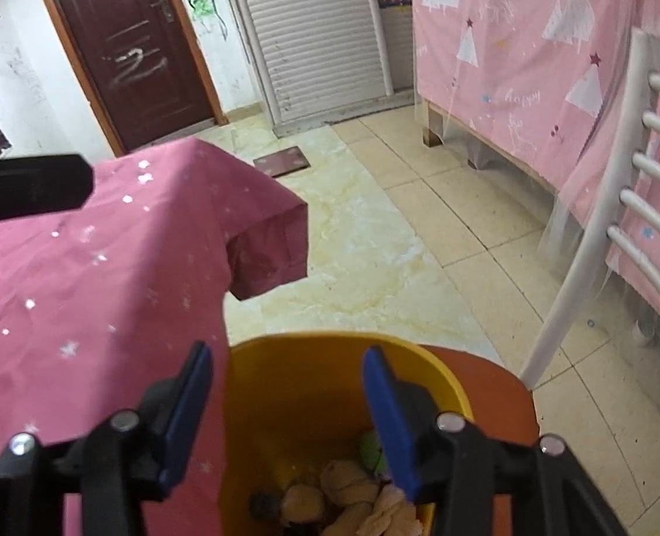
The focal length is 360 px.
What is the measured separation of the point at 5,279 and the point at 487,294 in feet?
3.705

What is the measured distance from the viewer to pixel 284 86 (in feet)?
6.061

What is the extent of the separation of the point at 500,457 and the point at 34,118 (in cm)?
271.5

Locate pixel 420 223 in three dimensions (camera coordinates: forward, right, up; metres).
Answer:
(1.315, 0.340, 0.165)

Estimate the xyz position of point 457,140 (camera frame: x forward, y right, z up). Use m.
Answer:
(1.529, 0.602, 0.584)

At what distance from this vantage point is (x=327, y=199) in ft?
4.984

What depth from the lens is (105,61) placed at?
1.878m

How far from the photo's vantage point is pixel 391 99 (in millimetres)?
2055

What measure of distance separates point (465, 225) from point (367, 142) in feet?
2.646

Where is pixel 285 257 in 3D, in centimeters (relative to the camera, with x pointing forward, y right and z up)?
(47.7, -5.8, 1.4)

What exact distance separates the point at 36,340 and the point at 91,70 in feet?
8.860

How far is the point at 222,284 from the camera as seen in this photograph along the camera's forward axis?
299mm

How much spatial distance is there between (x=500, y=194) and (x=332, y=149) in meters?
0.896

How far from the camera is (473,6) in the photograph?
37.93 inches

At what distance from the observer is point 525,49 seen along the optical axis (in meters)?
0.866

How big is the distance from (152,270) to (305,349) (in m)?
0.135

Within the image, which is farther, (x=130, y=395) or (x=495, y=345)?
(x=495, y=345)

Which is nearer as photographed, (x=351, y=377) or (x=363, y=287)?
(x=351, y=377)

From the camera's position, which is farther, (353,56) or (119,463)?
(353,56)

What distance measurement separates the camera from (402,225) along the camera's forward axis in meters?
1.324

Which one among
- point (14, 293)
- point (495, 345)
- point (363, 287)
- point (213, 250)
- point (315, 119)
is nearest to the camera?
point (14, 293)

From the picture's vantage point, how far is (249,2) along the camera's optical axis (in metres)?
1.464

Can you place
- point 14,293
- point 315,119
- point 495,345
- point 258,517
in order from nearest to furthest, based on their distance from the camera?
point 14,293, point 258,517, point 495,345, point 315,119
